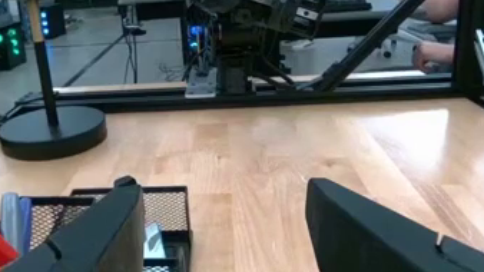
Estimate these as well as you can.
whats the distance to the organizer near column 56, row 209 from the gripper fingers
(in inches) Number only. 8.2
